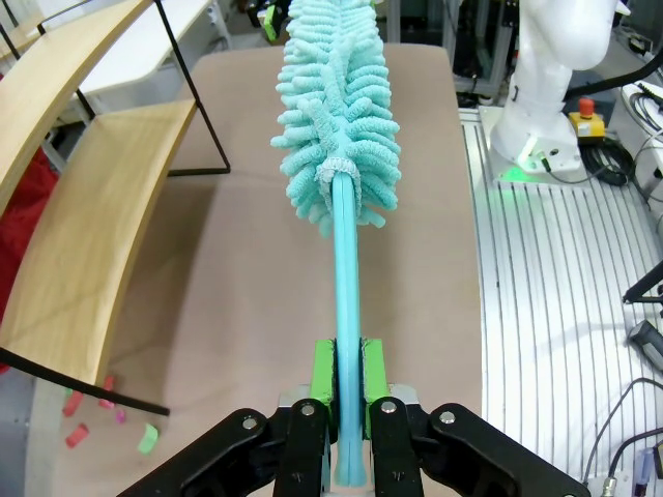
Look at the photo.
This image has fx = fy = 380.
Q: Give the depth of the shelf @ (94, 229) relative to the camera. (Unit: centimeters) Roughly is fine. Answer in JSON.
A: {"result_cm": 38}
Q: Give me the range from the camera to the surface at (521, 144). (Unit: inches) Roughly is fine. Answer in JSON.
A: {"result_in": 27}
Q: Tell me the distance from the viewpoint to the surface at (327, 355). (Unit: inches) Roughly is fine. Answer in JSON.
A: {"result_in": 5}
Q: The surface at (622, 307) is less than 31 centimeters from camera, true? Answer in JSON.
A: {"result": false}
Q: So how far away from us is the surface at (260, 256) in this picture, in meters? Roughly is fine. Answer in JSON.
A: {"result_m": 0.53}
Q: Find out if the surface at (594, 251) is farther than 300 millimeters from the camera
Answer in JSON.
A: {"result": true}
